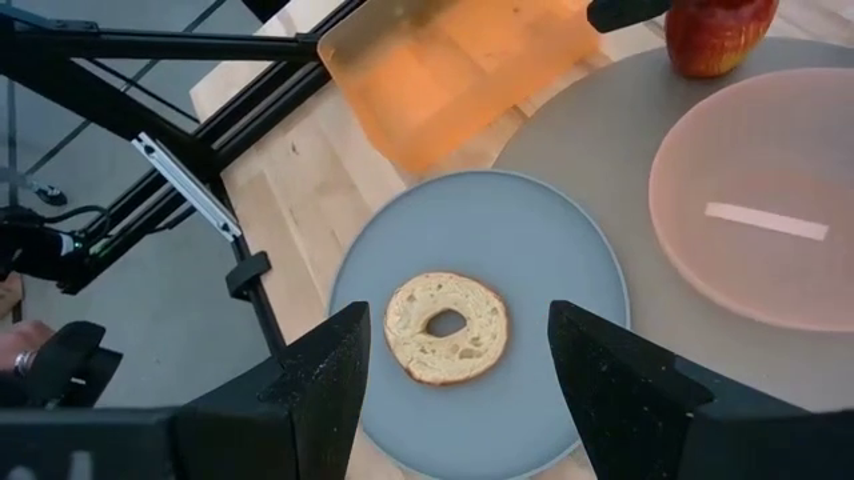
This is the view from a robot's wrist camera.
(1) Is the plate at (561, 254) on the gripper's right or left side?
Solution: Pretty sure it's right.
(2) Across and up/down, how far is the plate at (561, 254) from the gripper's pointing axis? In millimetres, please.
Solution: Shift 102 millimetres right and 80 millimetres down.
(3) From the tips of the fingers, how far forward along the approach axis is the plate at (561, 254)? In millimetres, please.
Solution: Roughly 241 millimetres.
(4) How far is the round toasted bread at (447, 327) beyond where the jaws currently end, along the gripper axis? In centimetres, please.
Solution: Around 23 centimetres forward.
